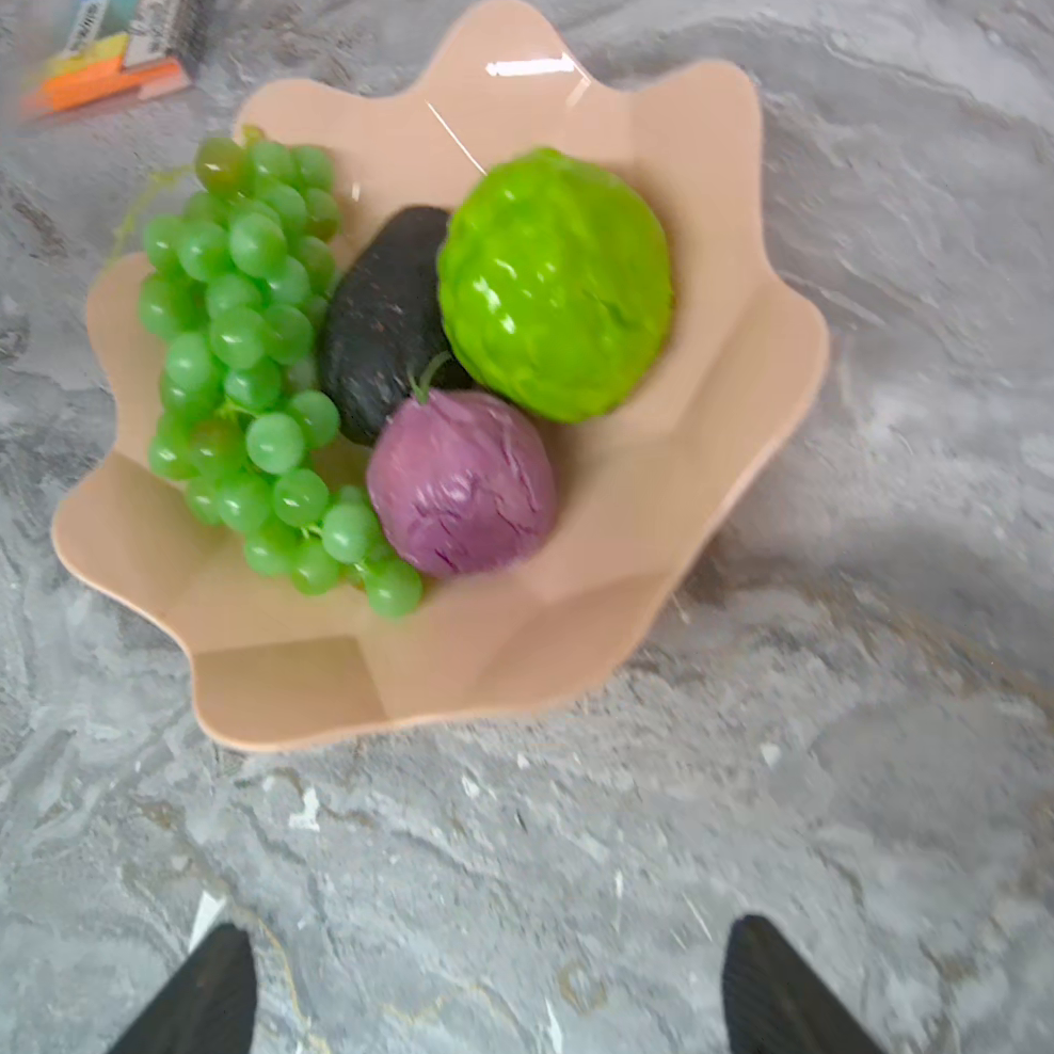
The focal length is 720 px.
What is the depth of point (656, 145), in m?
0.245
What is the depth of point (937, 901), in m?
0.197
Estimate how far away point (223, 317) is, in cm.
22.9
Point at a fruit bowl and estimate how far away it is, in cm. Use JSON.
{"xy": [307, 673], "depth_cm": 22.3}
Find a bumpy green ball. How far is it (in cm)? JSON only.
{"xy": [556, 273], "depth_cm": 20.9}
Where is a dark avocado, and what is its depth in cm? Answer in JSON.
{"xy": [385, 335], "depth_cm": 24.6}
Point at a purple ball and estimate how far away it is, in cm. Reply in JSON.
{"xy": [463, 495], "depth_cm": 21.5}
